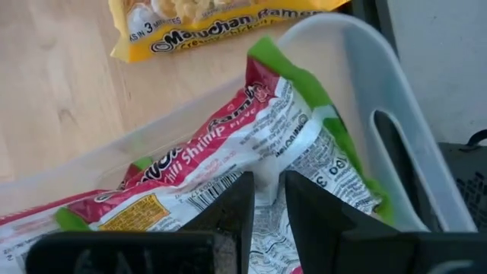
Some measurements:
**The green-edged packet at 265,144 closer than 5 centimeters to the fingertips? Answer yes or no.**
Yes

